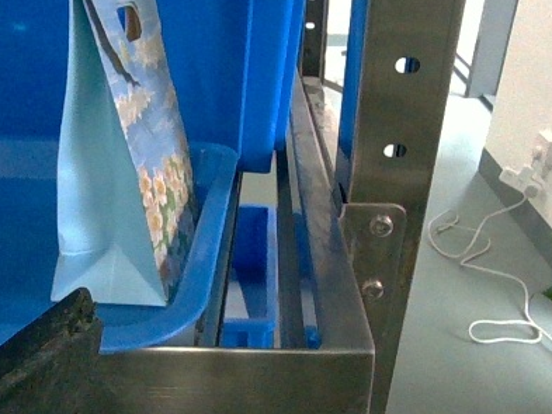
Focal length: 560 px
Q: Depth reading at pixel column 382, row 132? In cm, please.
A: about 31 cm
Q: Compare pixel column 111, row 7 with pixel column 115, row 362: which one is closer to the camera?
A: pixel column 115, row 362
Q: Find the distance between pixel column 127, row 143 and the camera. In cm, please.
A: about 25 cm
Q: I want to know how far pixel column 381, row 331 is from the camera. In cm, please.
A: about 38 cm
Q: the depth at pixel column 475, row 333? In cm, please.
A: about 142 cm
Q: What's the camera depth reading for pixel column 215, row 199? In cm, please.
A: about 34 cm
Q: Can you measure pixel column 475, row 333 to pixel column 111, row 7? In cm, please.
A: about 136 cm
